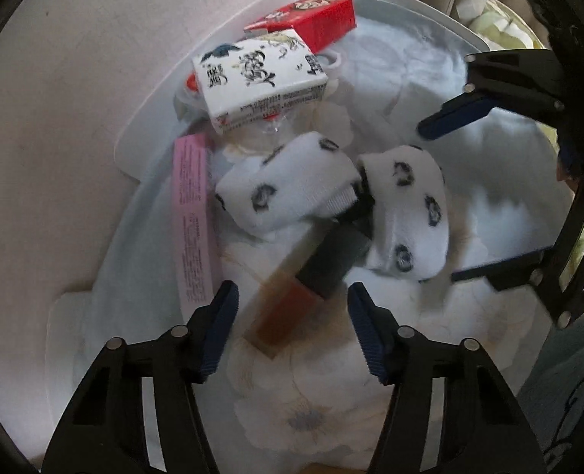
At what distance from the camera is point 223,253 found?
0.153 m

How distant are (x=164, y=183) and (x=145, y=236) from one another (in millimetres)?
42

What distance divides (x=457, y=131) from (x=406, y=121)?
0.195ft

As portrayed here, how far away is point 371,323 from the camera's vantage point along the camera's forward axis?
0.090m

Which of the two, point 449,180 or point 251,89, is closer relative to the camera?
point 251,89

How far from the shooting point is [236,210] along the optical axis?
5.03 inches

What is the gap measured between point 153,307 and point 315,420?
15.1 cm

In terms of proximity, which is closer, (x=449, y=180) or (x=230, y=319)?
(x=230, y=319)

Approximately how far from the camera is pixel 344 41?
0.171 metres

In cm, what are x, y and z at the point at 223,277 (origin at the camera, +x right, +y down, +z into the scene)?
(-4.6, 2.7, 15.1)

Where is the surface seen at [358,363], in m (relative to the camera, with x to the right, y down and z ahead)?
(0.047, 0.089, 0.143)

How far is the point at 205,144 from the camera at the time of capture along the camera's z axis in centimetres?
14.6

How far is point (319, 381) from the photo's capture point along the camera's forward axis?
143mm

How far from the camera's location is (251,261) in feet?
0.501

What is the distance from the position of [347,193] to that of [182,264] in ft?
0.339

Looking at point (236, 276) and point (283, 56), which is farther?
point (236, 276)

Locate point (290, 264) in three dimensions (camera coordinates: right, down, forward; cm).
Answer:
(-0.1, 1.8, 15.1)

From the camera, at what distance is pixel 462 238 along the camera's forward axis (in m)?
0.155

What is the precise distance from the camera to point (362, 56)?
16.9cm

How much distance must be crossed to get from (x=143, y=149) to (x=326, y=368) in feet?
0.718

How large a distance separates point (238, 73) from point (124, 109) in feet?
0.332
